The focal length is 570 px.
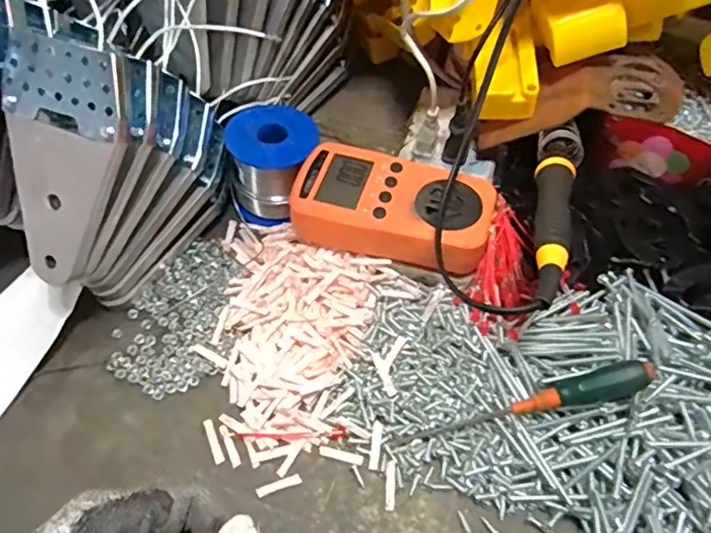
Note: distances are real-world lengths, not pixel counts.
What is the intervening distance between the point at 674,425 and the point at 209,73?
14.31 inches

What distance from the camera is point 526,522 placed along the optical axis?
1.063 feet

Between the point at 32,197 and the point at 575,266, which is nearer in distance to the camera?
the point at 32,197

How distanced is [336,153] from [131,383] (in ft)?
0.66

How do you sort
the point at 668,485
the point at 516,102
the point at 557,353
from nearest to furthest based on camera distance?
the point at 668,485, the point at 557,353, the point at 516,102

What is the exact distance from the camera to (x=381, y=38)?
513 mm

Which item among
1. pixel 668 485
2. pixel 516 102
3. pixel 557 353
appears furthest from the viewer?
pixel 516 102

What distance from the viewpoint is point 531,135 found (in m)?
0.41

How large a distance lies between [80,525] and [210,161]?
24.9 centimetres

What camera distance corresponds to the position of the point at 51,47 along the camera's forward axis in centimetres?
28.9

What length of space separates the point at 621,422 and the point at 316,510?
0.585 ft

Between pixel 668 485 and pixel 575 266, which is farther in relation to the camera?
pixel 575 266

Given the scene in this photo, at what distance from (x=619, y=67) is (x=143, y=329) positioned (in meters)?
0.38

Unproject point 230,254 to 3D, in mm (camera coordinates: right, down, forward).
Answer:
(-90, -9, 414)

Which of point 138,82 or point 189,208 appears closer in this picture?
point 138,82

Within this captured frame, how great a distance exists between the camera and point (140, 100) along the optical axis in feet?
1.02

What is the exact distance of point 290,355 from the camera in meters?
0.36

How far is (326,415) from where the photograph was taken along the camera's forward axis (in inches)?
13.66

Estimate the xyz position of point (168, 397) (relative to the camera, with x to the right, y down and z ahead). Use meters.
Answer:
(-0.117, 0.082, 0.359)

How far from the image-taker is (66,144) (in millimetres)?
306

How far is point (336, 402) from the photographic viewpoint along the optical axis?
1.146ft

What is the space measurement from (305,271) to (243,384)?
83mm

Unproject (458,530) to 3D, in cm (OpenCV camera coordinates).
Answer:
(5.8, 14.8, 32.0)
